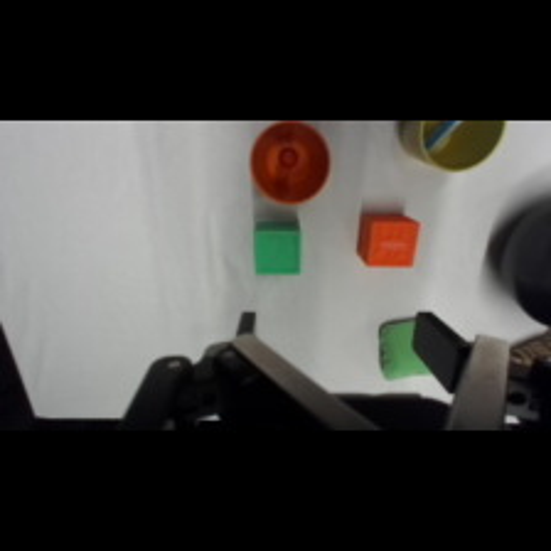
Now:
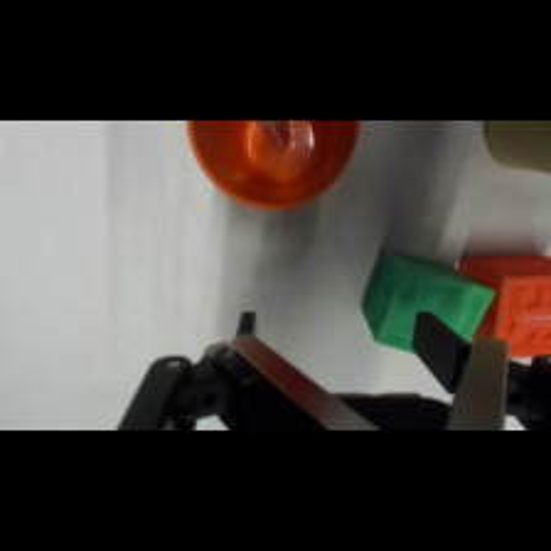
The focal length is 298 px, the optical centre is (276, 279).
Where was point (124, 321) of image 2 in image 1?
[205, 280]
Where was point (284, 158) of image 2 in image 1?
[291, 170]
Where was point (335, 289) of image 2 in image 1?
[330, 241]
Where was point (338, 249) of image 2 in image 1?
[329, 218]
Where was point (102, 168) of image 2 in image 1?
[185, 189]
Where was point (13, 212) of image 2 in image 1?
[133, 223]
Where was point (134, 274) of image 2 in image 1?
[209, 250]
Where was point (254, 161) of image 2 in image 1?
[275, 174]
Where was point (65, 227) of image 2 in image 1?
[165, 228]
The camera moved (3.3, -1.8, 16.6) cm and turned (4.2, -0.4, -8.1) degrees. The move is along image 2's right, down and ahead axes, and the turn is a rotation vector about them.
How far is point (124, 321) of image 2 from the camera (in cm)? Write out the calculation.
In image 1: (205, 280)
Lens distortion: small
Without the rotation = (205, 280) rotated by (-4.2, 0.4, 8.1) degrees = (206, 292)
Shift in x = 206 - 124 = 82 px
Pixels from centre = 206 - 276 = -70 px
Depth = (focal length * move right - pixels from centre * move ahead) / shift = (298 * 3.3 - (-70) * 16.6) / 82 = (983.4 - (-1162)) / 82 = 2145.4 / 82 = 26.2 cm
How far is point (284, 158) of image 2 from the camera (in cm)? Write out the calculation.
In image 1: (291, 170)
Lens distortion: small
Without the rotation = (291, 170) rotated by (-4.2, 0.4, 8.1) degrees = (306, 197)
Shift in y = 197 - 158 = 39 px
Pixels from centre = 197 - 279 = -82 px
Depth = (focal length * move down - pixels from centre * move ahead) / shift = (298 * (-1.8) - (-82) * 16.6) / 39 = (-536.4 - (-1361.2)) / 39 = 824.8 / 39 = 21.1 cm
